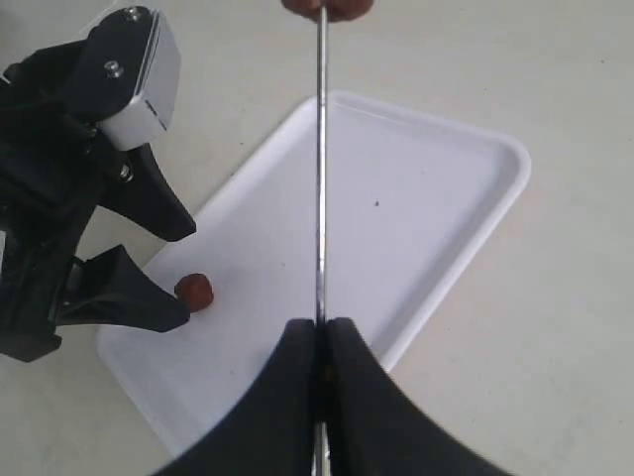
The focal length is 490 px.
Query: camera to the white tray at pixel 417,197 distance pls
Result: 30.9 centimeters
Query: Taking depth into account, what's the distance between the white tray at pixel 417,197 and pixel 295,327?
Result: 21.3 centimeters
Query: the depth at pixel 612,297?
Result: 23.4 centimeters
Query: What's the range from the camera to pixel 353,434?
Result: 7.1 centimeters
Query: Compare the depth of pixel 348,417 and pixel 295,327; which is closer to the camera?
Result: pixel 348,417
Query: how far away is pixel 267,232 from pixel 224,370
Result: 9.7 centimeters
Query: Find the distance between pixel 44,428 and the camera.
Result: 31.7 centimeters
